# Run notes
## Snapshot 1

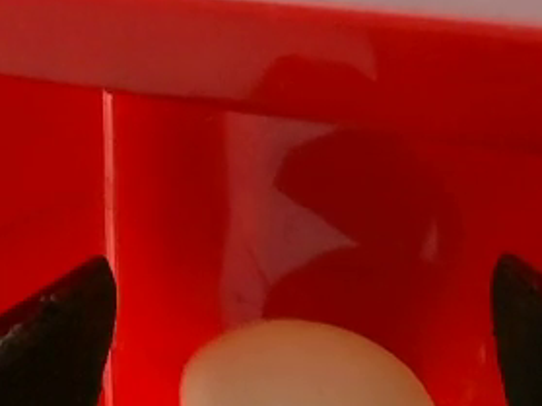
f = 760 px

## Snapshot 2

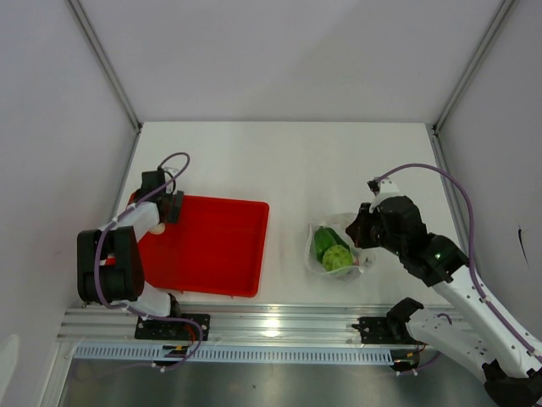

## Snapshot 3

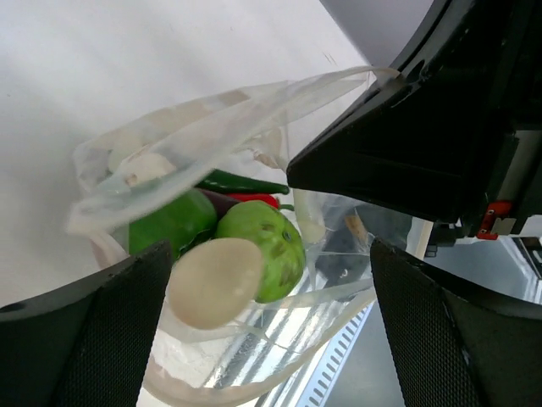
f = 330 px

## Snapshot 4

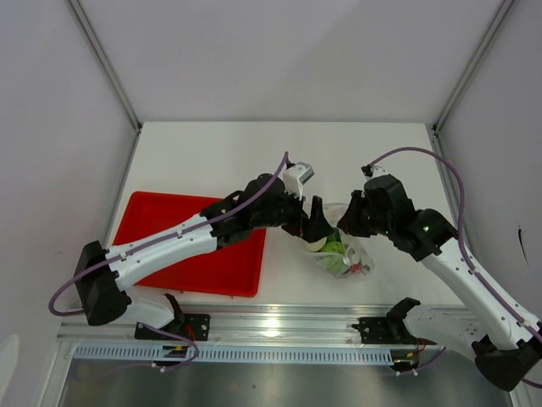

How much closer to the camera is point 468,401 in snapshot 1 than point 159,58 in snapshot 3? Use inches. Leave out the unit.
7.9
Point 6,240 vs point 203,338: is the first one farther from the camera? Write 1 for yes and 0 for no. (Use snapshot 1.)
0
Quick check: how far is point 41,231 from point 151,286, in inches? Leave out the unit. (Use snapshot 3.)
9.3
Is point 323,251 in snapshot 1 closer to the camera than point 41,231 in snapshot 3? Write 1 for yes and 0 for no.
1
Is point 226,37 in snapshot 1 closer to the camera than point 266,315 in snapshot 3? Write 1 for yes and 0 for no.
1
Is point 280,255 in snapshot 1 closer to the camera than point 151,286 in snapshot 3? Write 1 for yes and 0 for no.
0
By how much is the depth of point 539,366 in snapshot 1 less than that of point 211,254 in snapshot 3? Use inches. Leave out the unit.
3.6
